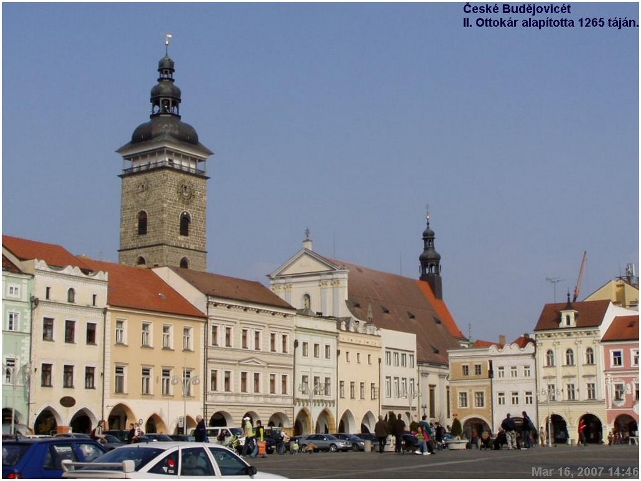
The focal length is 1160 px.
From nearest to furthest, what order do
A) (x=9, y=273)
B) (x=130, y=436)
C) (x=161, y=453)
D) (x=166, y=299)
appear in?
(x=161, y=453) → (x=130, y=436) → (x=9, y=273) → (x=166, y=299)

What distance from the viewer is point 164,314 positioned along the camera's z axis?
6262 centimetres

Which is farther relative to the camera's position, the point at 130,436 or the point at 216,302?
the point at 216,302

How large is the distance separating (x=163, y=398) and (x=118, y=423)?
304 centimetres

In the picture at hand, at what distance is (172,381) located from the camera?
203 ft

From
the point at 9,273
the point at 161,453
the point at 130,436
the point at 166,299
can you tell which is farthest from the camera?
the point at 166,299

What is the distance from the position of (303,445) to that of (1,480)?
40367 mm

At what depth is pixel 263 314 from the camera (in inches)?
2771

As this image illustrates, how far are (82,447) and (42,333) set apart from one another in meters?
35.7

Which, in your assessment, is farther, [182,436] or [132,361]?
[132,361]

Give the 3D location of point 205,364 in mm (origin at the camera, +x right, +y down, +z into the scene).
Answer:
(-6459, 6969, 65000)

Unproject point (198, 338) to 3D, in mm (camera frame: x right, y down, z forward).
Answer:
(-6840, 5521, 64938)

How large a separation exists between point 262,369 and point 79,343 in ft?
49.8

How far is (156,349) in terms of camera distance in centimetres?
6203

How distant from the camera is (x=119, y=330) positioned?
60062 millimetres

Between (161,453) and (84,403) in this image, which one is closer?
(161,453)

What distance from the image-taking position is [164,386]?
62.3 meters

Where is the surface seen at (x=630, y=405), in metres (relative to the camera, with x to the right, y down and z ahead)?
(21.15, 11.27, 78.81)

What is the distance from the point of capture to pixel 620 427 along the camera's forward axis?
259ft

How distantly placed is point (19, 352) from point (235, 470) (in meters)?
38.4

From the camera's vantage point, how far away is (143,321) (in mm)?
61438

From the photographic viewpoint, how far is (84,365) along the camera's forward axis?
189 feet

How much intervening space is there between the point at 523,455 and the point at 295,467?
9404 millimetres
